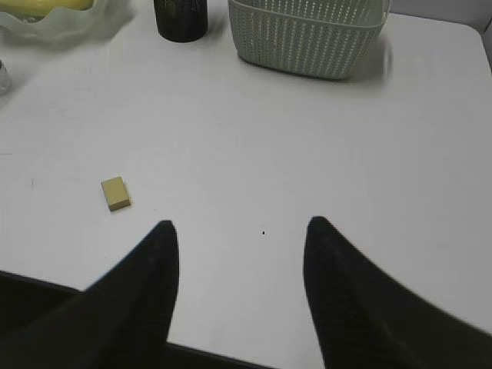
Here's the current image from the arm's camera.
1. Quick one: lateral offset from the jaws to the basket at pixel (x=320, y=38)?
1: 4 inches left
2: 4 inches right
2
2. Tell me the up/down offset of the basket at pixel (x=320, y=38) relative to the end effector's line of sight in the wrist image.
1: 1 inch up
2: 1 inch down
1
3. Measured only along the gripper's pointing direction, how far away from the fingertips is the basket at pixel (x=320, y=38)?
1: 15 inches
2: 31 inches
1
